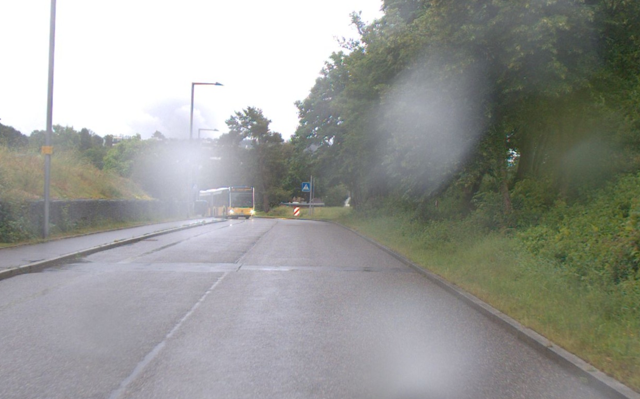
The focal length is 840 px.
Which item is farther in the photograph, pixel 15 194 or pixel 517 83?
pixel 15 194

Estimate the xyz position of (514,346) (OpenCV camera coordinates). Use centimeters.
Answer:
(189, 137, 812)

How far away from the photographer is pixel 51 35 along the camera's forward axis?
74.1 feet

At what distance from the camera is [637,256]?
11.1m

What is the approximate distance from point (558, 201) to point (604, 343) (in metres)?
11.1

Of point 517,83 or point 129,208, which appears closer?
point 517,83

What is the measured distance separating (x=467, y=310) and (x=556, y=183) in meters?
12.4

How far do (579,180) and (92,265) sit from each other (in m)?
12.9

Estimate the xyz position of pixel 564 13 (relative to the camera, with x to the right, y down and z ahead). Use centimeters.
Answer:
(535, -388, 1816)

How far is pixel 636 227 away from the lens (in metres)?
11.2

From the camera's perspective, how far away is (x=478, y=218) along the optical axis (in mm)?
24985

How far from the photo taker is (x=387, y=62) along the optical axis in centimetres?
3728

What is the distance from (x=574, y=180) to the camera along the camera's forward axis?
22.0m

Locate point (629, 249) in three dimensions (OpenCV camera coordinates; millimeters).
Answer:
(4226, 650, 11371)

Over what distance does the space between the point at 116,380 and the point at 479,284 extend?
6779 mm

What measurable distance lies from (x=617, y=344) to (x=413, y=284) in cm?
625

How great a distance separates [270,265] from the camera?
1664 cm

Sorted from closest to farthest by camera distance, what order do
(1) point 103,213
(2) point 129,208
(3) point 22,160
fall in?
(3) point 22,160, (1) point 103,213, (2) point 129,208

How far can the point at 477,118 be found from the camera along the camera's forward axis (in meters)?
21.4

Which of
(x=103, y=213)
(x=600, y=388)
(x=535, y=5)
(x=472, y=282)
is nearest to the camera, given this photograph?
(x=600, y=388)

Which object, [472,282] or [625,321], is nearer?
[625,321]

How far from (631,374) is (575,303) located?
323cm

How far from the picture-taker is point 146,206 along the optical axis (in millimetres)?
41277
